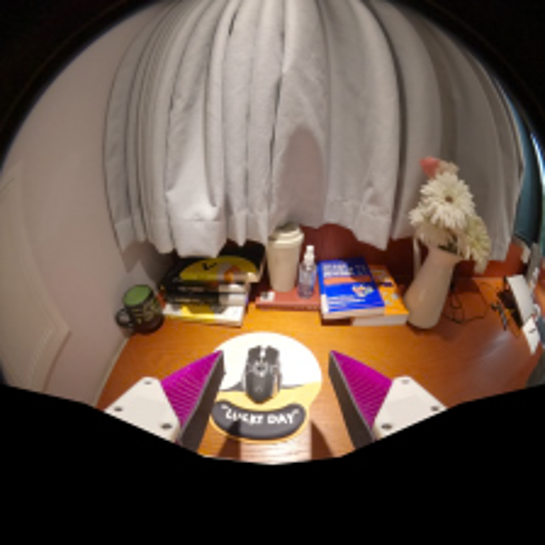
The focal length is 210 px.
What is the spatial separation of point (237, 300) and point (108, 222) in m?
0.365

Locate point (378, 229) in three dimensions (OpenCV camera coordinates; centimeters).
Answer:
(21.4, -8.5, 39.1)

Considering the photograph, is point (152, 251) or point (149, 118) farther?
point (152, 251)

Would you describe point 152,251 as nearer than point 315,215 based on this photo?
No

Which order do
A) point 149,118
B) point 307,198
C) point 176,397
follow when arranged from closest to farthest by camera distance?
1. point 176,397
2. point 149,118
3. point 307,198

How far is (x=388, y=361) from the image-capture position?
378 mm

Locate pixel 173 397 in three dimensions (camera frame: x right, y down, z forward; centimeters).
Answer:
(-5.1, 6.5, 8.6)

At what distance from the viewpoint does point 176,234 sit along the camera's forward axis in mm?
361

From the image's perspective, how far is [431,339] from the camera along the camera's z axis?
403 mm

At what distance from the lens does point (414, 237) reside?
1.529ft

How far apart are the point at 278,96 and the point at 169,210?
0.285 m

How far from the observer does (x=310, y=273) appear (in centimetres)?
48.4

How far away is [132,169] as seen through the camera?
1.171 feet

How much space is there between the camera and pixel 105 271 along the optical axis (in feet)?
1.220

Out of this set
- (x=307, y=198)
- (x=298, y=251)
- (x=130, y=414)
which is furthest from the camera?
(x=298, y=251)

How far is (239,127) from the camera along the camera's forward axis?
0.292 m

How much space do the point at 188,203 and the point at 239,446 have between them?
428 mm

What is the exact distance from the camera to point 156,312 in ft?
1.499

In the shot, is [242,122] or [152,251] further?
[152,251]

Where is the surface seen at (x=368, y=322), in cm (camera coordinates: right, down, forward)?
(22.7, 12.0, 46.1)

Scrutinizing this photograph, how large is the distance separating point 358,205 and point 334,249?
0.609 ft

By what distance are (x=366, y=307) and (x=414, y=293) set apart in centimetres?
14.5

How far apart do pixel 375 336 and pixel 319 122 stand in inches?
18.66
